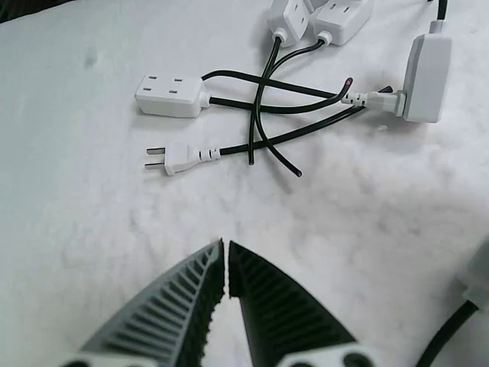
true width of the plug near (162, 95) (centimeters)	3.0
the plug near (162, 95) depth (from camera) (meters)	0.256
